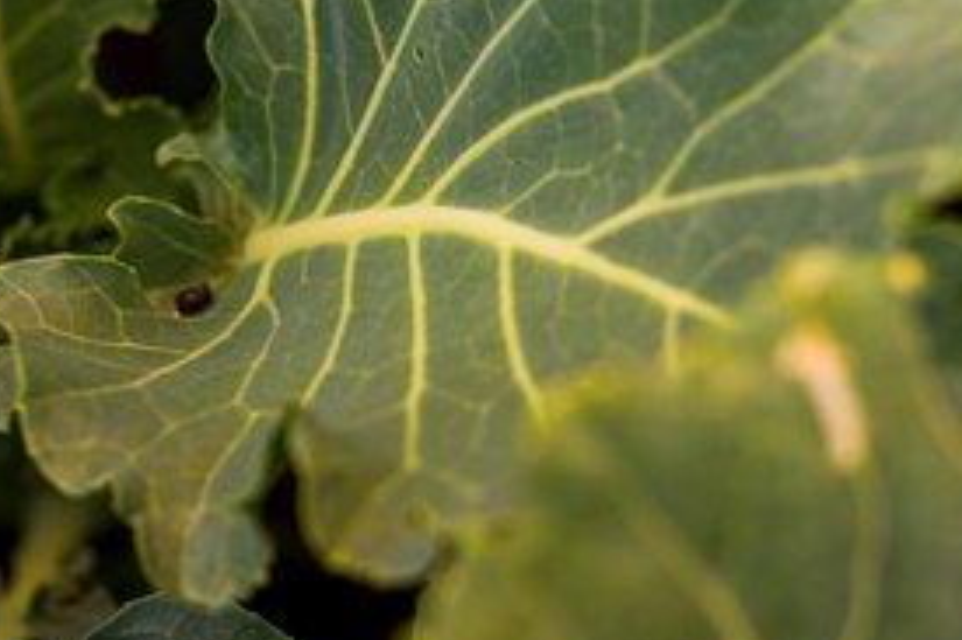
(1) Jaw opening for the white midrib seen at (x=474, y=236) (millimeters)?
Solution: Approximately 5 millimeters.
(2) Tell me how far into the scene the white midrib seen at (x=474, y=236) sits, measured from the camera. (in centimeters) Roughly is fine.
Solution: Approximately 56 centimeters.
